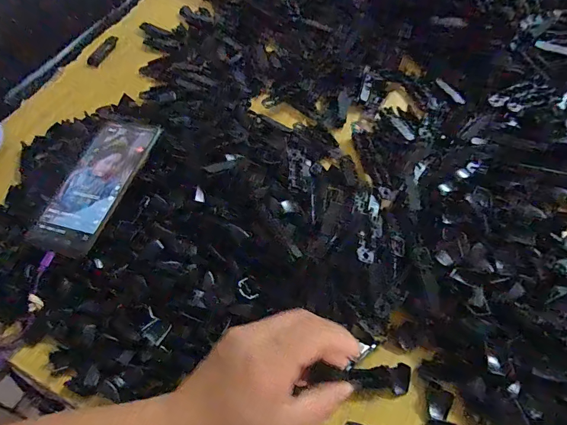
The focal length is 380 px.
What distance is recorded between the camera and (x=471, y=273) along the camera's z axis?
326mm

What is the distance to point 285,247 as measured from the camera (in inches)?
13.52

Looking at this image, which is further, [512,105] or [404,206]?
[512,105]

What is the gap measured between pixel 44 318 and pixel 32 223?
3.78 inches

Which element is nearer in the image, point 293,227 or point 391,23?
point 293,227

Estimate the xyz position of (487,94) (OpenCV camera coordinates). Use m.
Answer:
(0.236, -0.137, 0.469)

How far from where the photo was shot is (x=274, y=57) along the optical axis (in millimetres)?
518

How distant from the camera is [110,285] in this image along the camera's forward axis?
328 millimetres

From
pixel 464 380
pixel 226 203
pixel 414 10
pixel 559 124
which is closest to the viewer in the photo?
pixel 464 380

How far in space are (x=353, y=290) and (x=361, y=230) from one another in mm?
60

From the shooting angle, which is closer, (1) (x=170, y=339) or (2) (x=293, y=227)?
(1) (x=170, y=339)

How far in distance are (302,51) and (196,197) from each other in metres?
0.272

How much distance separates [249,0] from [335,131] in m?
0.299

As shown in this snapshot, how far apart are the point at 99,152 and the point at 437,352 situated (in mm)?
380

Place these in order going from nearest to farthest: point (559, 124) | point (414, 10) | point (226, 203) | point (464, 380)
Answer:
1. point (464, 380)
2. point (226, 203)
3. point (559, 124)
4. point (414, 10)

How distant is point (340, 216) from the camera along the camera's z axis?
0.366 m

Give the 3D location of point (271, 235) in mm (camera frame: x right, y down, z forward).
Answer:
(-12, 21, 349)

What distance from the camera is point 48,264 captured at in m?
0.333

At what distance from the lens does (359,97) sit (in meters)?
0.485

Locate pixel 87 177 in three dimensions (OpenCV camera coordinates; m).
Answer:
(-0.203, -0.036, 0.378)

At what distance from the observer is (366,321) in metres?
0.318

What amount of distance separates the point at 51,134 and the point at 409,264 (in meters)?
0.437

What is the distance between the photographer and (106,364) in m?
0.301
